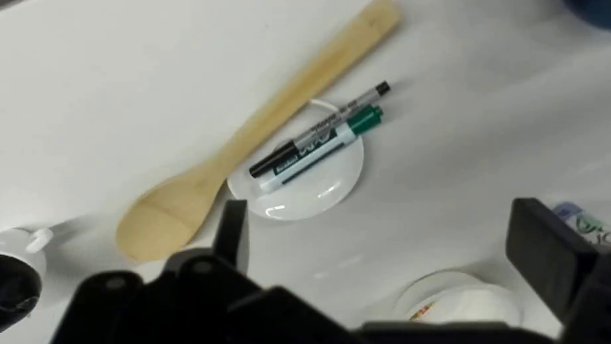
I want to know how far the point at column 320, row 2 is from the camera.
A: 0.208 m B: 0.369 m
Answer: B
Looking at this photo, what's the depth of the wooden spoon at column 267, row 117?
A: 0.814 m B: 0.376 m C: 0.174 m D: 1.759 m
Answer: B
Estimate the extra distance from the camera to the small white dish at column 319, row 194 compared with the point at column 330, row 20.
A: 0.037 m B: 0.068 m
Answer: B
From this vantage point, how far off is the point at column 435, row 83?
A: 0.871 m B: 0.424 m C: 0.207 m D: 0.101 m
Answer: B
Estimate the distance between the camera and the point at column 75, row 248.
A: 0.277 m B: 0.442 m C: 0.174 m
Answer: B
